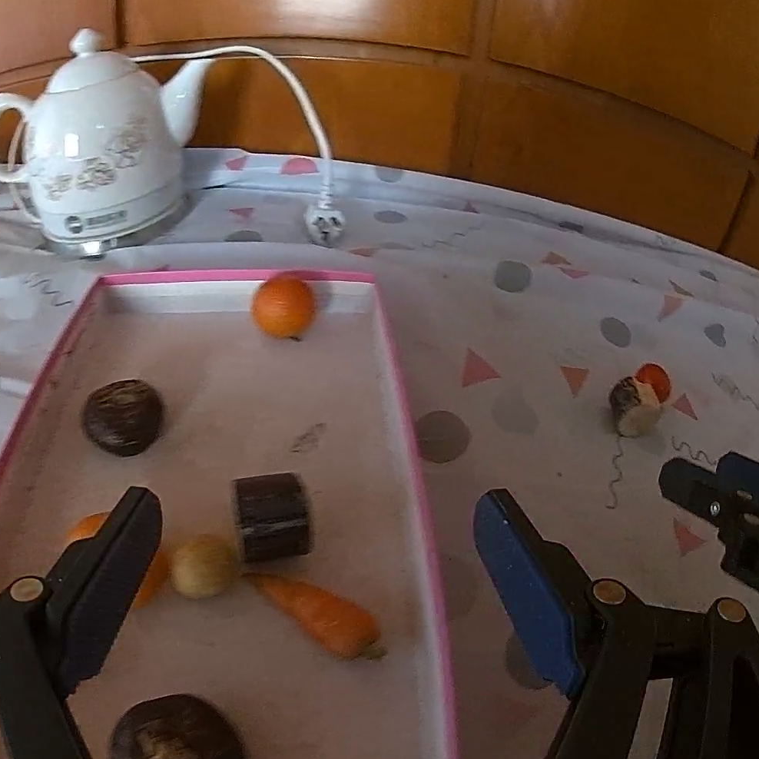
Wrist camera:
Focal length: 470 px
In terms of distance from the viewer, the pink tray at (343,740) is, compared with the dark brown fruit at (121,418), closer.
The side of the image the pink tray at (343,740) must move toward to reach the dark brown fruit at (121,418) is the left.
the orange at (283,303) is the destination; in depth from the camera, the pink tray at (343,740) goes farther
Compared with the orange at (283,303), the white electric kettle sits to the left in the photo.
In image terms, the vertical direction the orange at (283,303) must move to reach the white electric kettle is up.
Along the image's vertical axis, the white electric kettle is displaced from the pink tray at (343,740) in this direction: up.
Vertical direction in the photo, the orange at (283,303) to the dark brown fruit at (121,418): down.
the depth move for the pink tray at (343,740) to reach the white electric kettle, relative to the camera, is farther
